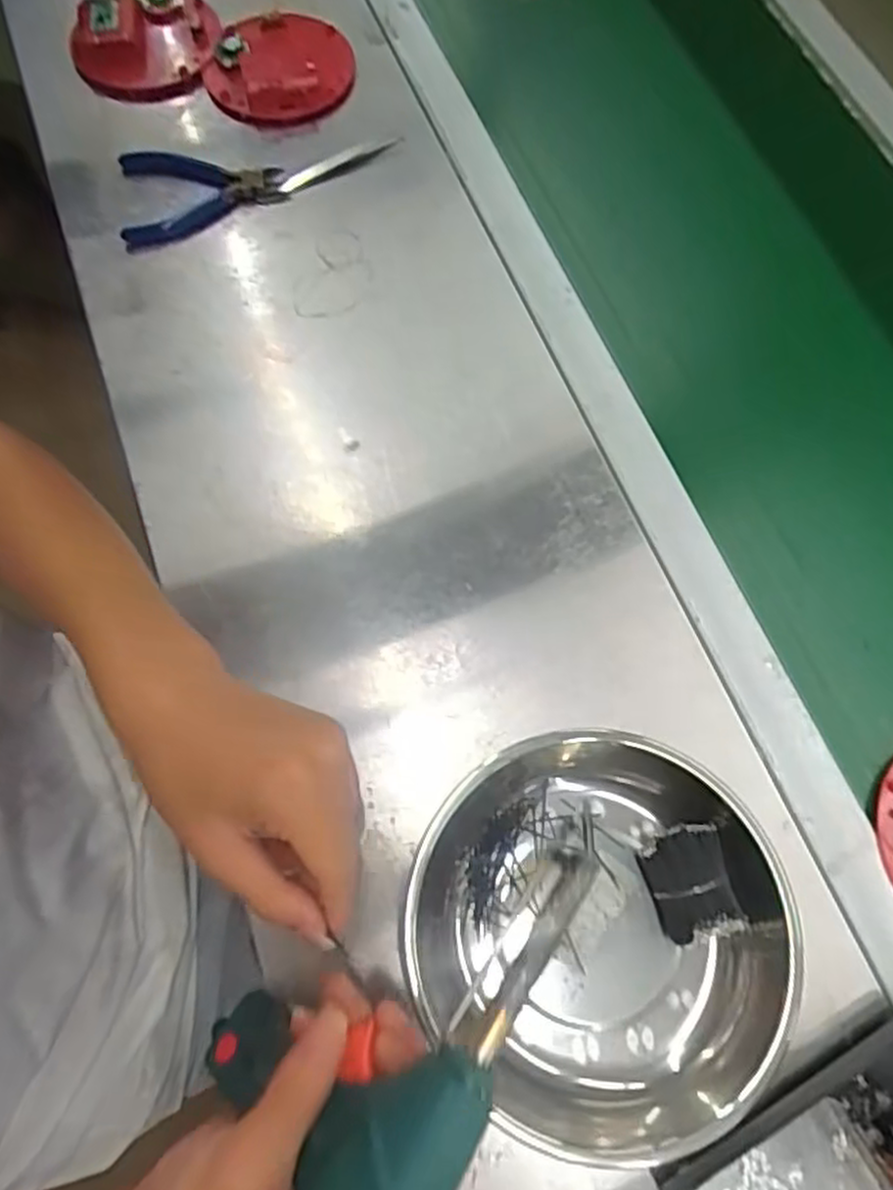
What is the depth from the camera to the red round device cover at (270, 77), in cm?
62.3
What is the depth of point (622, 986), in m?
0.36
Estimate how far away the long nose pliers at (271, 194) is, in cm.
57.7
